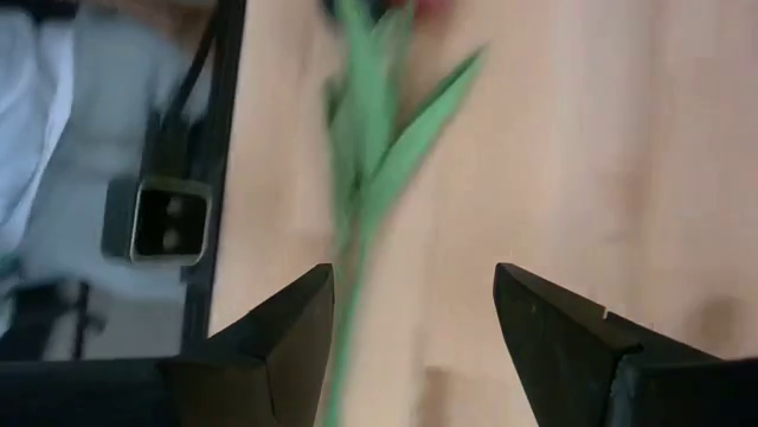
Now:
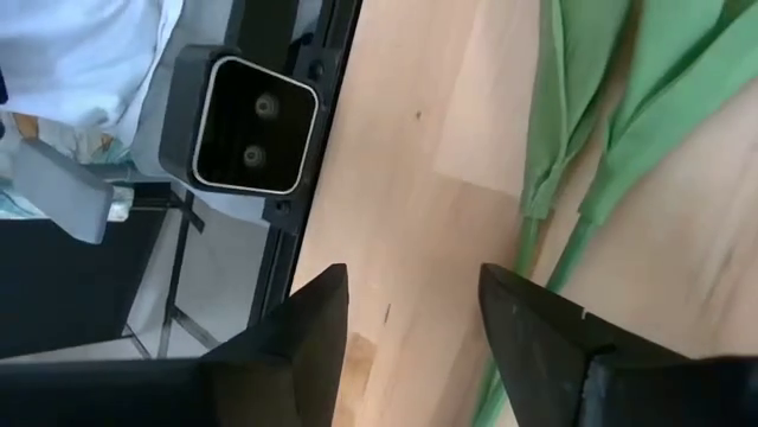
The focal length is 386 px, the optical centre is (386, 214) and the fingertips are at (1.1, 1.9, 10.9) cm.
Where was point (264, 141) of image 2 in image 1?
[176, 226]
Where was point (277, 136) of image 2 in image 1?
[184, 223]
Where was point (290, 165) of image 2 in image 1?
[197, 239]
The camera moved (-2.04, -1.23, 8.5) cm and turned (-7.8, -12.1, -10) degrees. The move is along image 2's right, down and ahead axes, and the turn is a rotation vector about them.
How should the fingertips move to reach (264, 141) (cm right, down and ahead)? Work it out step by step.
Same point in image 1: (176, 226)
Lens distortion: small, but the parallax is too slight for a reliable depth
Estimated depth ~ 13.9 cm
Right of the camera = (x - centre x) * depth / focal length = (264 - 386) * 13.9 / 386 = -4.4 cm
Down from the camera = (y - centre y) * depth / focal length = (141 - 214) * 13.9 / 386 = -2.6 cm
Offset = (right, down, depth) - fingertips = (-4.4, -2.6, 13.9) - (1.1, 1.9, 10.9) = (-5.5, -4.5, 3.0) cm
If I closed now, would that point be between the fingertips? no
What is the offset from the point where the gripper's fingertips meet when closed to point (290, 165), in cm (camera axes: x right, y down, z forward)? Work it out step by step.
Same point in image 1: (197, 239)
Lens distortion: small
Corrected for the turn = (197, 239) rotated by (7.8, 12.1, 10) degrees = (292, 162)
Disparity in y = 162 - 165 = -3 px, too small to triangulate
Estimated depth ~ 14.9 cm
Right of the camera = (x - centre x) * depth / focal length = (290 - 386) * 14.9 / 386 = -3.7 cm
Down from the camera = (y - centre y) * depth / focal length = (165 - 214) * 14.9 / 386 = -1.9 cm
Offset = (right, down, depth) - fingertips = (-3.7, -1.9, 14.9) - (1.1, 1.9, 10.9) = (-4.8, -3.8, 4.0) cm
If I closed now, would that point be between the fingertips? no
